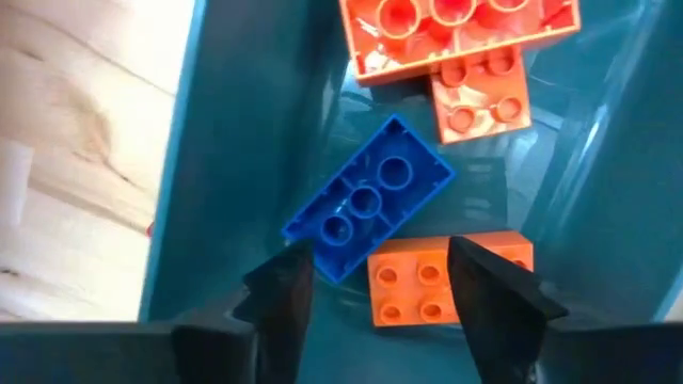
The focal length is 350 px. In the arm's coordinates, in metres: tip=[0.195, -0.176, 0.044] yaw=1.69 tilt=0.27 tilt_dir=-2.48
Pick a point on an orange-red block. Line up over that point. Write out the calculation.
Orange-red block: pixel (480, 92)
Where the gripper would land: (381, 235)
Error right in the picture ≈ 0.034 m
Error up in the picture ≈ 0.053 m
Picture right, in the arm's axes = (cos(yaw), sin(yaw)) = (cos(1.69), sin(1.69)) = (-0.119, 0.993)
Picture up, in the arm's axes = (-sin(yaw), cos(yaw)) = (-0.993, -0.119)
Move = error right · picture right + error up · picture up = 0.034 · (-0.119, 0.993) + 0.053 · (-0.993, -0.119) = (-0.057, 0.027) m
New position = tip + move = (0.195, -0.176) + (-0.057, 0.027) = (0.138, -0.149) m
Length of the move = √((-0.057)² + 0.027²) = 0.063 m
Lined up before the move (within 0.02 m)? 0.063 ≥ 0.02, so no
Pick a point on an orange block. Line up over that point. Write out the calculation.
Orange block: pixel (409, 35)
Where the gripper would land: (381, 235)
Error right in the picture ≈ 0.008 m
Error up in the picture ≈ 0.067 m
Picture right, in the arm's axes = (cos(yaw), sin(yaw)) = (cos(1.69), sin(1.69)) = (-0.119, 0.993)
Picture up, in the arm's axes = (-sin(yaw), cos(yaw)) = (-0.993, -0.119)
Move = error right · picture right + error up · picture up = 0.008 · (-0.119, 0.993) + 0.067 · (-0.993, -0.119) = (-0.067, 0.000) m
New position = tip + move = (0.195, -0.176) + (-0.067, 0.000) = (0.128, -0.176) m
Length of the move = √((-0.067)² + 0.000²) = 0.067 m
Lined up before the move (within 0.02 m)? 0.067 ≥ 0.02, so no
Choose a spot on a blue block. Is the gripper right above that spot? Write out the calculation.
Blue block: pixel (395, 174)
Where the gripper would land: (381, 235)
Error right in the picture ≈ 0.005 m
Error up in the picture ≈ 0.024 m
Picture right, in the arm's axes = (cos(yaw), sin(yaw)) = (cos(1.69), sin(1.69)) = (-0.119, 0.993)
Picture up, in the arm's axes = (-sin(yaw), cos(yaw)) = (-0.993, -0.119)
Move = error right · picture right + error up · picture up = 0.005 · (-0.119, 0.993) + 0.024 · (-0.993, -0.119) = (-0.024, 0.002) m
New position = tip + move = (0.195, -0.176) + (-0.024, 0.002) = (0.171, -0.174) m
Length of the move = √((-0.024)² + 0.002²) = 0.024 m
Lined up (within 0.02 m)? 0.024 ≥ 0.02, so no
